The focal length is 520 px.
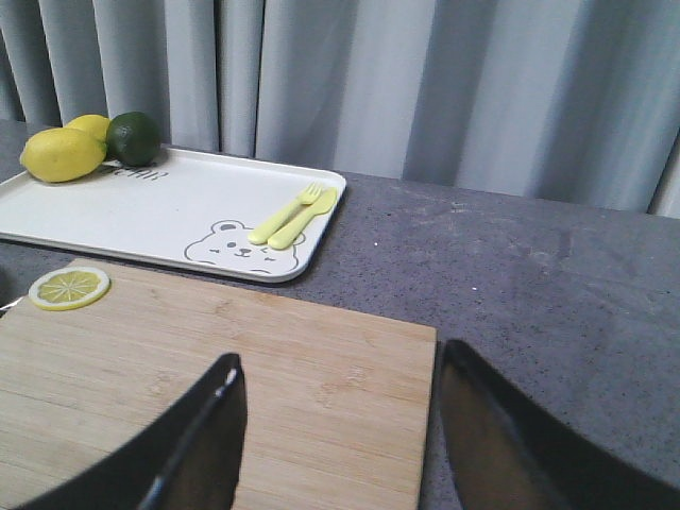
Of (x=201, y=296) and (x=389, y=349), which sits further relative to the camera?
(x=201, y=296)

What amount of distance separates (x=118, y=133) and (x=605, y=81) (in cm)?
61.2

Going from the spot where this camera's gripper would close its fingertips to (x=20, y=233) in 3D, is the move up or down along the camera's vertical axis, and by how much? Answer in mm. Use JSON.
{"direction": "up", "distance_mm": 41}

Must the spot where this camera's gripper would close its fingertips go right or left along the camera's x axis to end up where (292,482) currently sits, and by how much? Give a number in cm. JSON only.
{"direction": "left", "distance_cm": 2.7}

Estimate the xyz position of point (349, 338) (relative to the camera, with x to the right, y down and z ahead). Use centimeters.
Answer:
(0.9, 7.4, 40.2)

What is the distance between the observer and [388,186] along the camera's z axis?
708mm

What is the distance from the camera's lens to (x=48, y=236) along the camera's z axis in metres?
0.53

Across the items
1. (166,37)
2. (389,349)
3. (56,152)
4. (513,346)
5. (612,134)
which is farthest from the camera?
(166,37)

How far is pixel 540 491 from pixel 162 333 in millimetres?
369

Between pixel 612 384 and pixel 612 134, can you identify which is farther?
pixel 612 134

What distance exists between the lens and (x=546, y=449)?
72mm

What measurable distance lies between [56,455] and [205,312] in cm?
14.5

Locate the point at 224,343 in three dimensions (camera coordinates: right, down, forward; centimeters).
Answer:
(-8.3, 7.5, 38.8)

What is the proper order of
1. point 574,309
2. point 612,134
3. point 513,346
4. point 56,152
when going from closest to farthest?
point 513,346 → point 574,309 → point 56,152 → point 612,134

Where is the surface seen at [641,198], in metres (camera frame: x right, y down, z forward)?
(0.402, -0.059, 0.697)

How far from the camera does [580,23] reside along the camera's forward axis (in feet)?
2.01

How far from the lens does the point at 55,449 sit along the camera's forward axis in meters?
0.31

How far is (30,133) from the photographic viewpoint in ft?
2.59

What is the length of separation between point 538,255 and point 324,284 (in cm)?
24.1

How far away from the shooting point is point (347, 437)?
1.052ft

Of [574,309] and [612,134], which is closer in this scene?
[574,309]

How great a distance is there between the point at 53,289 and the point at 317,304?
213 mm

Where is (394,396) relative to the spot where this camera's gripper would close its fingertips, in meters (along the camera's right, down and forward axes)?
(0.036, 0.072, 0.236)

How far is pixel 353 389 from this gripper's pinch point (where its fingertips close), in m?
0.25

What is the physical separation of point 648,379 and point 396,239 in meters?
0.27

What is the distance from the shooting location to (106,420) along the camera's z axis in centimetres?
32.6

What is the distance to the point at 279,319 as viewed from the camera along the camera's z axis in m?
0.42
